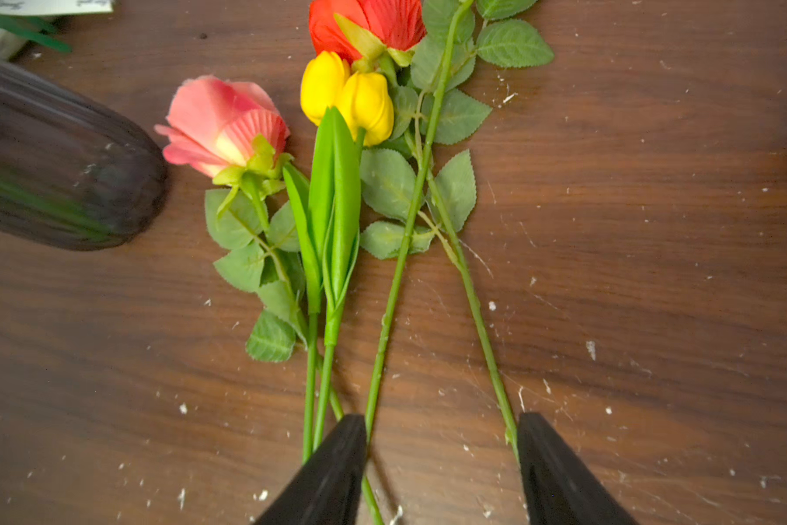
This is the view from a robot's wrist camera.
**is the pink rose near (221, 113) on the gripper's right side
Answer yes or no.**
no

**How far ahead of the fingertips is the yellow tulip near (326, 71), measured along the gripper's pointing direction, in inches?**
roughly 6.4 in

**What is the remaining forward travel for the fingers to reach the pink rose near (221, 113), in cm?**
roughly 13.9 cm

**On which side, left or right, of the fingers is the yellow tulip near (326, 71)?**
left

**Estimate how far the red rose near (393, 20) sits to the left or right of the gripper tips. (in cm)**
2.2 cm to the left

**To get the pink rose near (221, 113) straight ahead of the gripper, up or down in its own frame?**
up

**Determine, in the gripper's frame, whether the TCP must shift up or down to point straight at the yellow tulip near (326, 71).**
up

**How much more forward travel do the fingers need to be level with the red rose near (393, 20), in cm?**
roughly 17.8 cm

